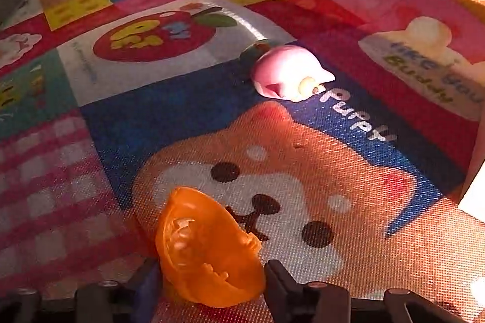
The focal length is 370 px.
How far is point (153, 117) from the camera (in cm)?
25.4
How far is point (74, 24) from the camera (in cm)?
46.4
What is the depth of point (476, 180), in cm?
16.5
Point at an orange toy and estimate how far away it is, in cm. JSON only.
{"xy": [210, 262], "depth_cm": 13.6}
